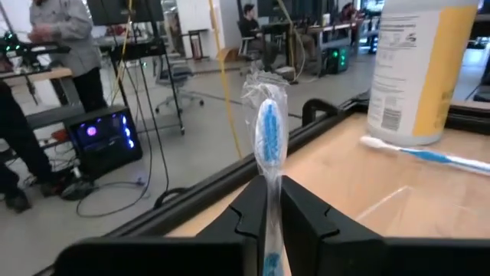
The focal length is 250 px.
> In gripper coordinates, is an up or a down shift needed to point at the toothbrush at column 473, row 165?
down
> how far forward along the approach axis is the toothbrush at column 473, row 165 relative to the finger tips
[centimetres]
17.4
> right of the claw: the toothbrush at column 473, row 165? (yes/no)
yes
